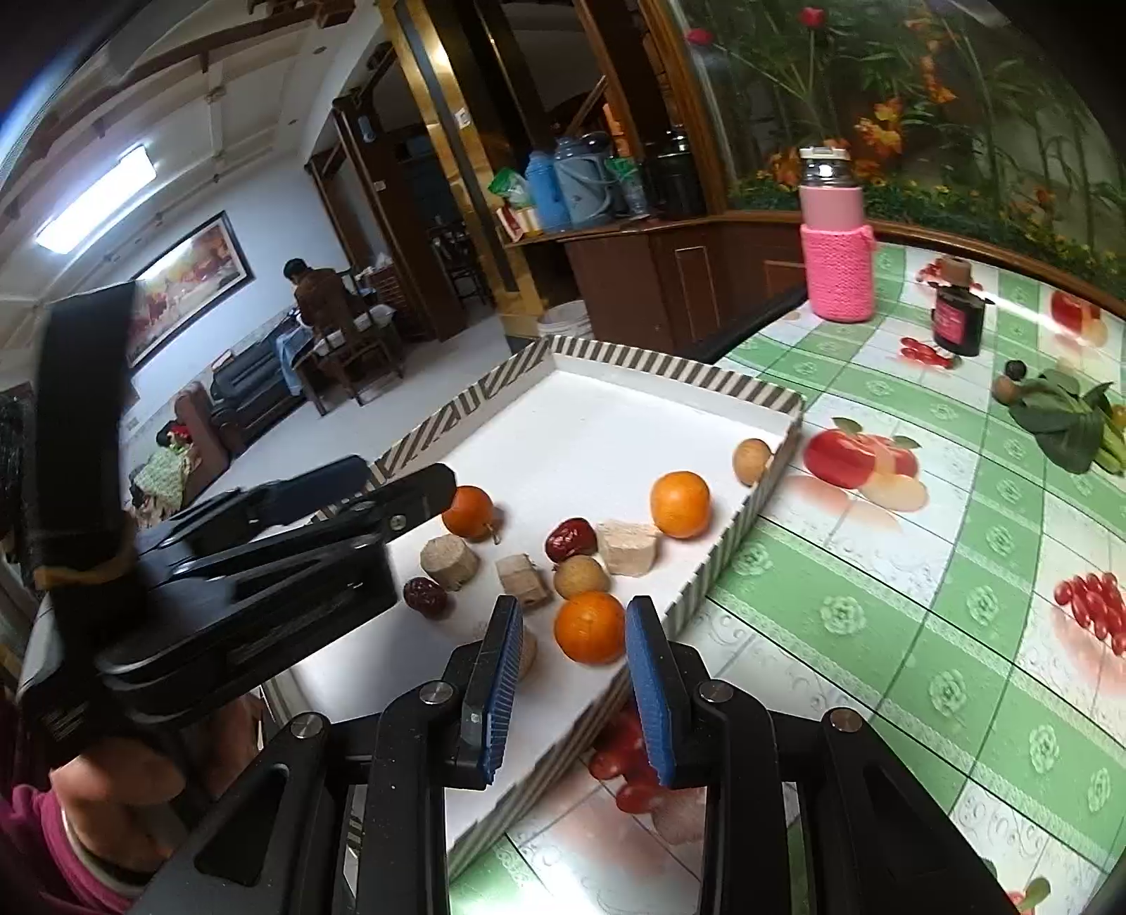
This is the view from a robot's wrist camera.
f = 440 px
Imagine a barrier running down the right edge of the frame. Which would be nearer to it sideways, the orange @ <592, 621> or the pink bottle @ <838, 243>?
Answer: The pink bottle.
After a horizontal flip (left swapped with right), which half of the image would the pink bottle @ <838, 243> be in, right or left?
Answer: Left.
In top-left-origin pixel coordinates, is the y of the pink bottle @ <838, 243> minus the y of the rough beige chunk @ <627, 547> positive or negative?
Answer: Negative.
